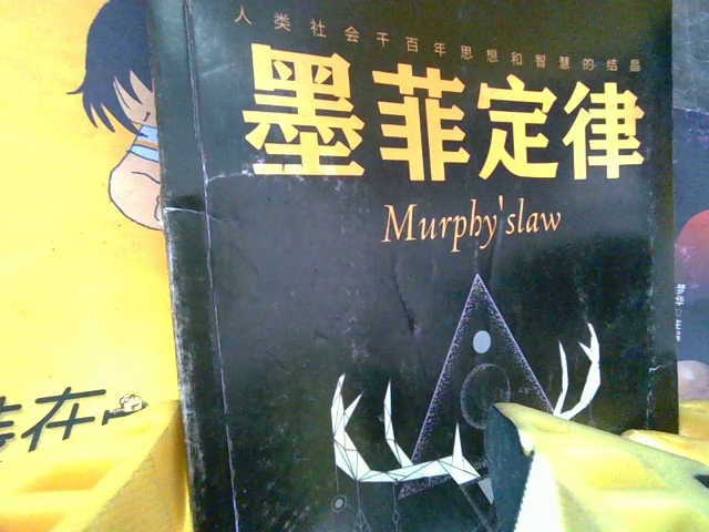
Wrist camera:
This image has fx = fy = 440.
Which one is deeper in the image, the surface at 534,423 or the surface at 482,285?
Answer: the surface at 482,285
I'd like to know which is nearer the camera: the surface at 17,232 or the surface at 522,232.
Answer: the surface at 17,232
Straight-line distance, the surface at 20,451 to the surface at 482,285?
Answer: 0.110 meters
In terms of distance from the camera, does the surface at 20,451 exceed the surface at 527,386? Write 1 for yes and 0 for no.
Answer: 0
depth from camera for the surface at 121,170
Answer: 0.098 meters
